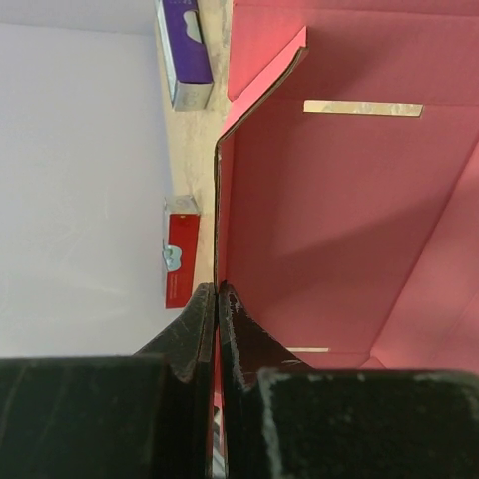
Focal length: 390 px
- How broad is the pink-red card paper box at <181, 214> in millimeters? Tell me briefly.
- 46 mm or so.
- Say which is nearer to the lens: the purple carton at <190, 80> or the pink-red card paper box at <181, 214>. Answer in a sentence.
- The nearer one is the purple carton.
